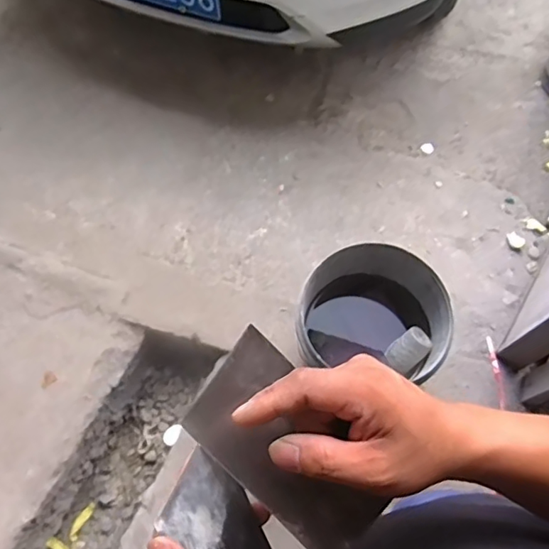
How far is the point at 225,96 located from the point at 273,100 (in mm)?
256

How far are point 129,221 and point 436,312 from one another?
0.918m

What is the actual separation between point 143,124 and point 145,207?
38.3 cm

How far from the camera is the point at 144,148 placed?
1.772m

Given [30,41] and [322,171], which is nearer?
[322,171]

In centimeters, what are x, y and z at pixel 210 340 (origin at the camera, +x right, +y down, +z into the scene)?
(-17.2, 18.0, 142.9)

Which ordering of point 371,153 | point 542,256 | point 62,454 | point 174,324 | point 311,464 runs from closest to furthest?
point 311,464 → point 62,454 → point 174,324 → point 542,256 → point 371,153

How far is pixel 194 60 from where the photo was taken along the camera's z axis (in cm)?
209.4

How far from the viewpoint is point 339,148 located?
183.0 cm

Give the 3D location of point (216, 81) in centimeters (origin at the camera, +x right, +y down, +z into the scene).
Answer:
(-22.1, -73.9, 210.3)

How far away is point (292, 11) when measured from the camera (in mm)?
1495

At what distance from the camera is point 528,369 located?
1402 millimetres

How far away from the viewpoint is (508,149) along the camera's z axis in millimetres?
1908

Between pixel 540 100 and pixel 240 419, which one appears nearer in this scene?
pixel 240 419

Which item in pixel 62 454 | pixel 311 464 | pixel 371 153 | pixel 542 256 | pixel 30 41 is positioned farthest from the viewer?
pixel 30 41

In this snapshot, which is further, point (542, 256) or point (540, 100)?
point (540, 100)

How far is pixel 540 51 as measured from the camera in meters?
2.148

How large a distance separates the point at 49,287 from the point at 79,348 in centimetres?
20.9

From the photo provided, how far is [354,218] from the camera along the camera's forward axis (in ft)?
5.382

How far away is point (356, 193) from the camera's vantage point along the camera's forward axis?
170.8cm

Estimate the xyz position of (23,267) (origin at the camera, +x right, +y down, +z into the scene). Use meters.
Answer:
(-0.701, -0.018, 1.501)

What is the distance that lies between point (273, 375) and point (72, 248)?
1343 mm

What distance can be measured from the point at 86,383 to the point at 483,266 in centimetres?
117.9
